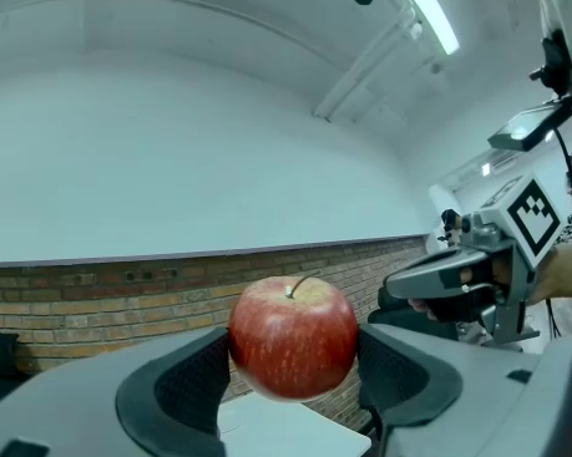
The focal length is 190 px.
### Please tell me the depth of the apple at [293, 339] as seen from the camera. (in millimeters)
around 69 millimeters

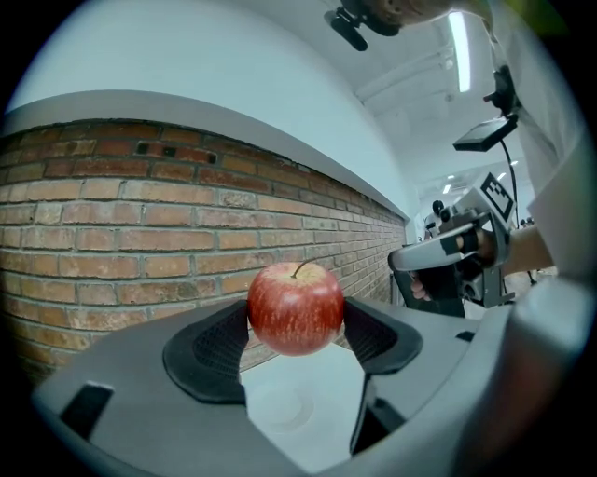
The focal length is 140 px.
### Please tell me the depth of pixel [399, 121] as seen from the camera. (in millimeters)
around 1656 millimeters

